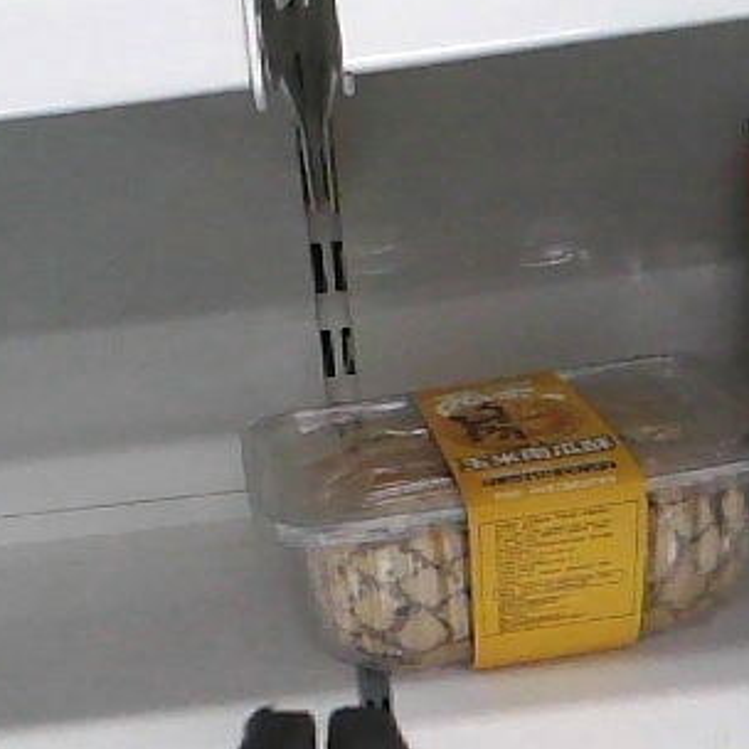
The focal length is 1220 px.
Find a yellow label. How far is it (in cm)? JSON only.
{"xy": [550, 481], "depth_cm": 49.4}
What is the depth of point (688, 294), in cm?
67.2
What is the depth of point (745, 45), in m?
0.62
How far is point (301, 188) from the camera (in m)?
0.65
